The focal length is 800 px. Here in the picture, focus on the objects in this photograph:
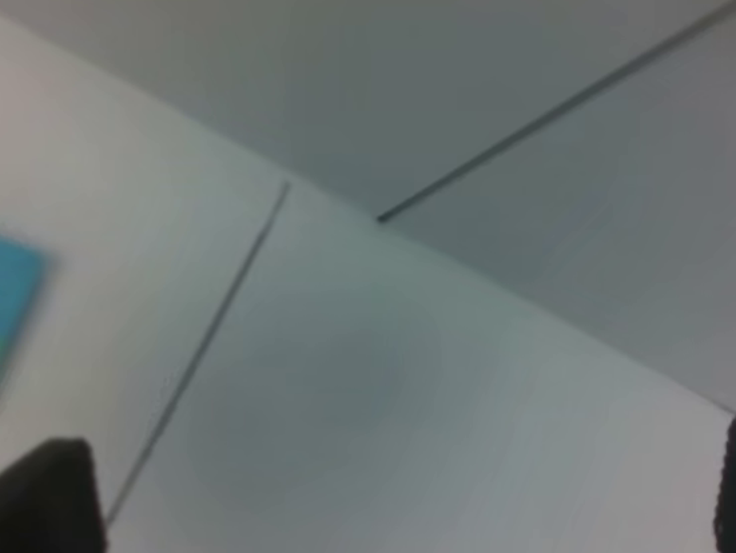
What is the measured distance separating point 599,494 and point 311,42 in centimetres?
31.1

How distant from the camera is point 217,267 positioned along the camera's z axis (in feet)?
1.391

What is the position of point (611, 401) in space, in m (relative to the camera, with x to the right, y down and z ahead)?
(0.148, 0.076, 0.492)

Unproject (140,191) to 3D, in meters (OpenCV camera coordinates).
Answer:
(-0.119, -0.044, 0.421)

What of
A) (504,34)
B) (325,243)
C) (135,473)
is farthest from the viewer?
(325,243)

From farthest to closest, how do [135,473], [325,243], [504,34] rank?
[325,243] → [135,473] → [504,34]

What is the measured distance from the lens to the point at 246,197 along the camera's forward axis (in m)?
0.441

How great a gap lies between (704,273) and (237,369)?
0.228 m

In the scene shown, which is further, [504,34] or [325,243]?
[325,243]

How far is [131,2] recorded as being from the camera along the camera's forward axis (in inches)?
13.88

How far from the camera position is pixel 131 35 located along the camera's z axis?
381mm

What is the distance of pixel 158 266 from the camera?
41.3 centimetres

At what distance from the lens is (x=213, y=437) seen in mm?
397

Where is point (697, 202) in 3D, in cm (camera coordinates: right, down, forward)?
(12.9, -2.9, 31.6)

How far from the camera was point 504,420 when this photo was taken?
46.2cm

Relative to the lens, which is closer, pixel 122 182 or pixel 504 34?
pixel 504 34

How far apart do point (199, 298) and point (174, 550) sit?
122 mm

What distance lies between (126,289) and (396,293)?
0.480 feet

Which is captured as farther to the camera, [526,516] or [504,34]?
[526,516]

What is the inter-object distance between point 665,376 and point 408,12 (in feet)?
1.066

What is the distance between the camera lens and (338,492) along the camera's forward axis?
0.416m

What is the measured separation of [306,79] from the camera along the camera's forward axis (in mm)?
350

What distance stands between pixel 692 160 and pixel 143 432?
0.267 meters
